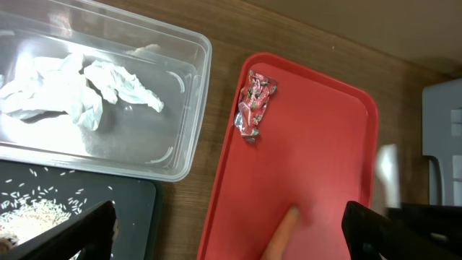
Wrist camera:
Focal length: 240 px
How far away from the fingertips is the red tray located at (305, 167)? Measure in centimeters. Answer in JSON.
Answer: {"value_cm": 35}
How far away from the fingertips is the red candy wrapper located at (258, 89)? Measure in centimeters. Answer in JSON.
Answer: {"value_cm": 33}
